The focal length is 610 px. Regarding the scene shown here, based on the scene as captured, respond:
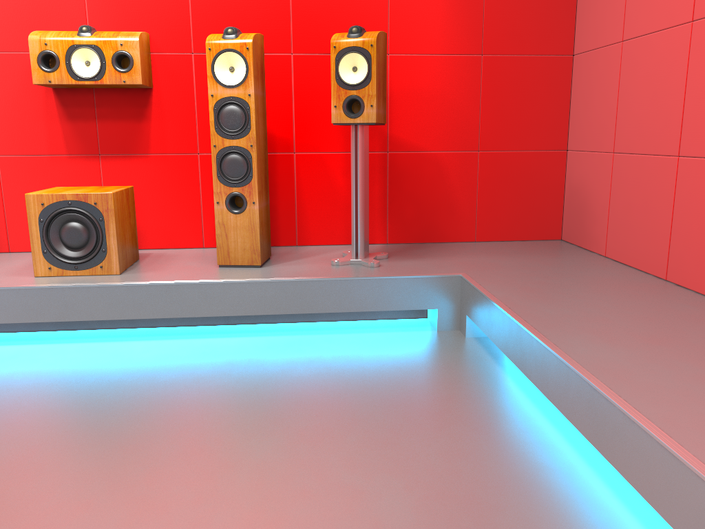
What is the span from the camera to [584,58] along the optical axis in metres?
3.15

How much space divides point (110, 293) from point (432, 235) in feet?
5.62

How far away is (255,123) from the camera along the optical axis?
8.72 ft

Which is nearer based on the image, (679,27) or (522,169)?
(679,27)

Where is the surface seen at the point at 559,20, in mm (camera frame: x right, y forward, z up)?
(1091, 3220, 1287)

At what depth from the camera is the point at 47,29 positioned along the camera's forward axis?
9.84ft

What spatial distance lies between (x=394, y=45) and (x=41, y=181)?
6.40ft

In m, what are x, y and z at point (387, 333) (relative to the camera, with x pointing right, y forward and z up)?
(0.15, 2.64, -0.30)

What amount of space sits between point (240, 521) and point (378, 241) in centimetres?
217

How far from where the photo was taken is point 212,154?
2.70 m

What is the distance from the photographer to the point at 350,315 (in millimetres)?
2830

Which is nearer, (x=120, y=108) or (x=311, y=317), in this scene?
(x=311, y=317)

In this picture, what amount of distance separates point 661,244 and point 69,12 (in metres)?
2.94

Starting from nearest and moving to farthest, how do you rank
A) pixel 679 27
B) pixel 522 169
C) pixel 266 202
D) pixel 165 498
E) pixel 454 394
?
pixel 165 498, pixel 454 394, pixel 679 27, pixel 266 202, pixel 522 169

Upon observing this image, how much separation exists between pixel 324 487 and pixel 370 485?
0.37 ft

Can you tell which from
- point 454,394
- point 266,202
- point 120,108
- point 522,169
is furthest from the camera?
point 522,169

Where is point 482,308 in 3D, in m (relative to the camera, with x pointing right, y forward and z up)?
(0.50, 2.33, -0.17)

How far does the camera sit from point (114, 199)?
2.62 m

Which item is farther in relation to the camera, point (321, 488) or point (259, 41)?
point (259, 41)

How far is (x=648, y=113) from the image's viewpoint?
259cm

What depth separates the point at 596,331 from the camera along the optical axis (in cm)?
186

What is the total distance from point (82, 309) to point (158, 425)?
0.92 metres

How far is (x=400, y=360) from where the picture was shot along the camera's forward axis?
91.6 inches
